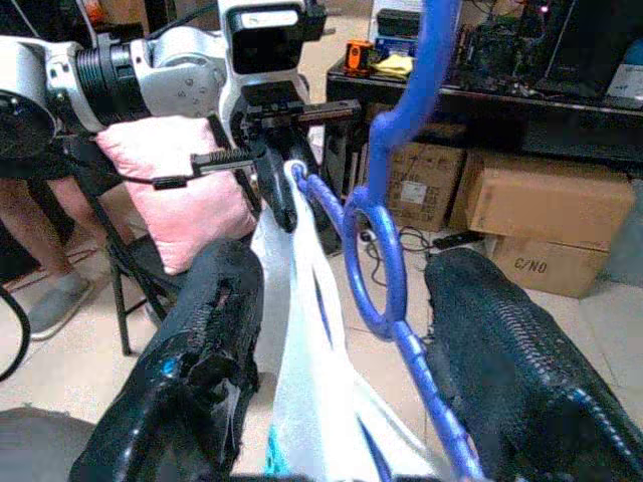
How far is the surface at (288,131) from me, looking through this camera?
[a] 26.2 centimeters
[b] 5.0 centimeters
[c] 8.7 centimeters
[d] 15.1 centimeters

[a] 26.2 centimeters

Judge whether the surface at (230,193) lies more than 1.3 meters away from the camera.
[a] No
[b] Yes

[a] No

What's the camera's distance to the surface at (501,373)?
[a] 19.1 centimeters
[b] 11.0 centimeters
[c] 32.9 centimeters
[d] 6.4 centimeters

[d] 6.4 centimeters

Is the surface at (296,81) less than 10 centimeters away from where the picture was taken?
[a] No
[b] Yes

[a] No

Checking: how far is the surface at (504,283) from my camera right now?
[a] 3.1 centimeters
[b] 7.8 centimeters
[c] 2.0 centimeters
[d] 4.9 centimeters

[b] 7.8 centimeters

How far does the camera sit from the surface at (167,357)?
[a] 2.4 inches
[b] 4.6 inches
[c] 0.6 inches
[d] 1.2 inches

[a] 2.4 inches

